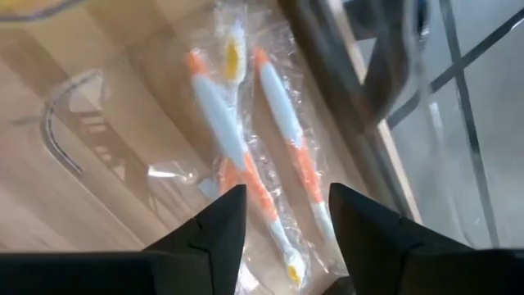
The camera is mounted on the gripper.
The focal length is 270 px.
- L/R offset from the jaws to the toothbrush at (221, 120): 3.7 centimeters to the left
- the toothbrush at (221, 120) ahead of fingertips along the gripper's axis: 5.0 centimeters
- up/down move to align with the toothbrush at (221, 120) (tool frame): 1.7 centimeters up
